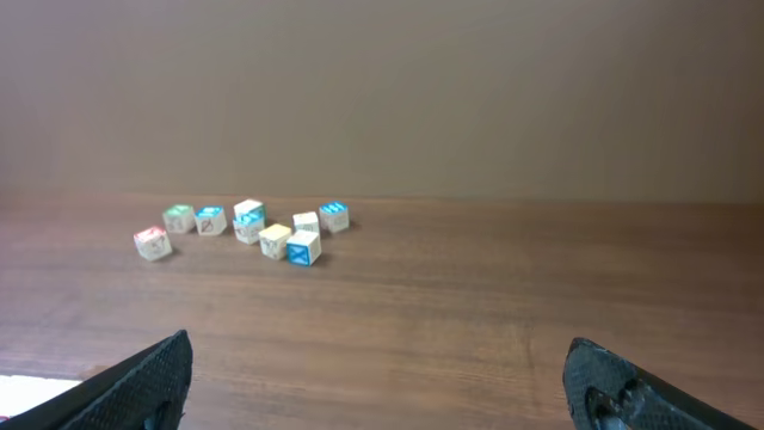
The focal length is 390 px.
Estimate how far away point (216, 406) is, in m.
0.29
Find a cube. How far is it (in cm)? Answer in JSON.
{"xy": [303, 244], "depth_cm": 45.7}
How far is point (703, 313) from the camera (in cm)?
37.1
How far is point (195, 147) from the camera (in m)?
0.64
